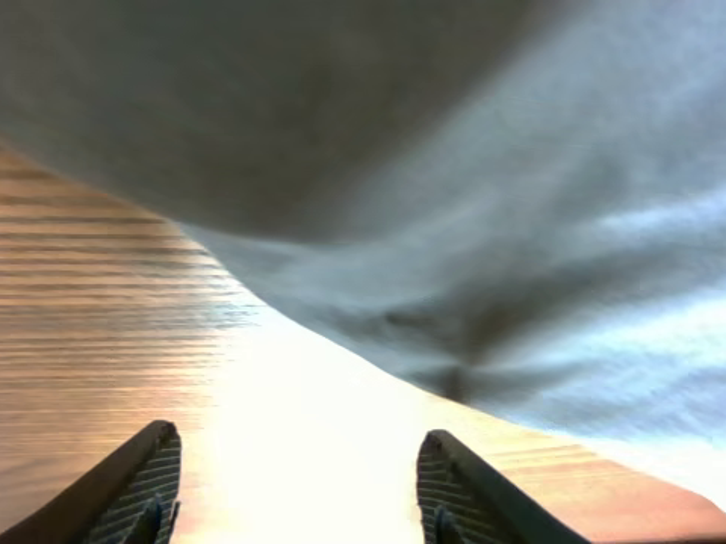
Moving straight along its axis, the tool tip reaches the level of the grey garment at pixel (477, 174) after 8 millimeters.
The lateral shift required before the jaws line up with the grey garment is 29 millimeters right.
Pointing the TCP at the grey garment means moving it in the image up.
